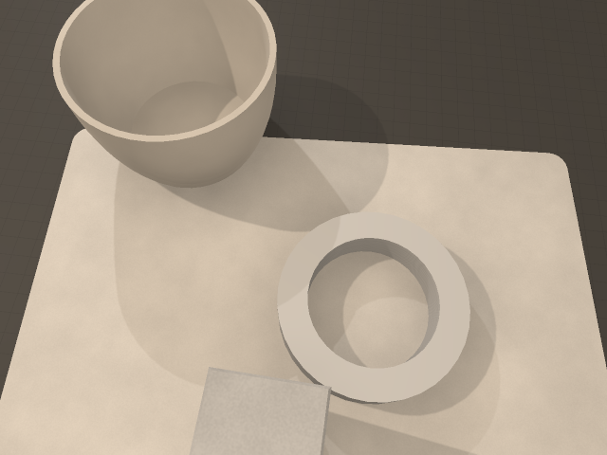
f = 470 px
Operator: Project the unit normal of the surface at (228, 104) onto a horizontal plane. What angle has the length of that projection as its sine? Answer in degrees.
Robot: 0
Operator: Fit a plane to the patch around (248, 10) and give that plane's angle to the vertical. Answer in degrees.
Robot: 1
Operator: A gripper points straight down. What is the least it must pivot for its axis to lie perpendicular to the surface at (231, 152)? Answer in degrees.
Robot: 83
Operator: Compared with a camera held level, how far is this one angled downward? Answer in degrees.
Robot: 67
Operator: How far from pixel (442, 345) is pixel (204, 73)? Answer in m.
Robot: 0.249
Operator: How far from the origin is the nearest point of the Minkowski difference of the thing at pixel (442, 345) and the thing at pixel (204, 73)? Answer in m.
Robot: 0.063
